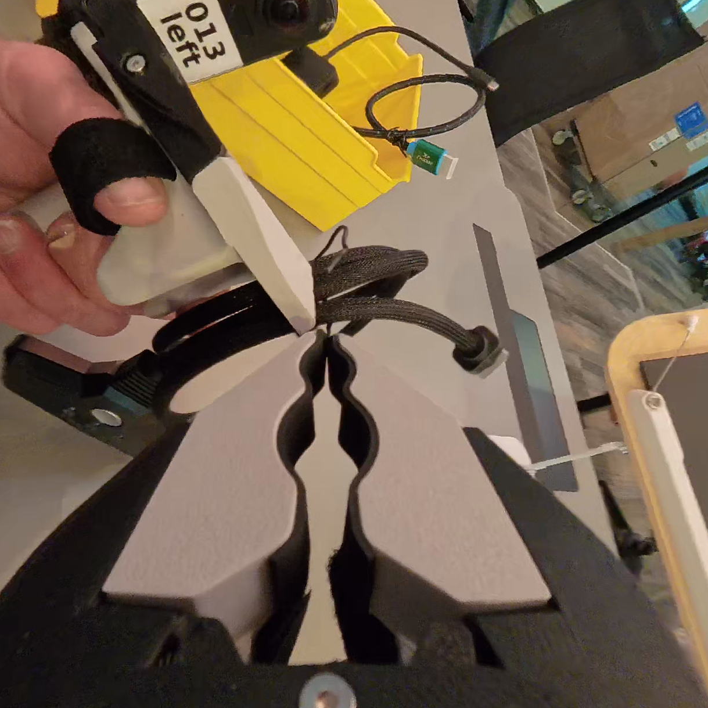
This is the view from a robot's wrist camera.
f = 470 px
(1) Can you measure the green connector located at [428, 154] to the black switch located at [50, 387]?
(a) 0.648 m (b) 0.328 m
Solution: b
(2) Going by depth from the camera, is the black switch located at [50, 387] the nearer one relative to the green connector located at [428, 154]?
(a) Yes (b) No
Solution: a
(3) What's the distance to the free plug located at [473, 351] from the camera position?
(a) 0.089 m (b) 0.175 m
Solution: b
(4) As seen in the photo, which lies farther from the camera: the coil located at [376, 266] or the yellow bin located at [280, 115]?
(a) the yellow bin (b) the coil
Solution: a
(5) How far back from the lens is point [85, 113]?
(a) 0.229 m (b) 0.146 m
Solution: b
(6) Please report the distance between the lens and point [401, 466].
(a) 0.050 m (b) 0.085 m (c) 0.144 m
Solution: b
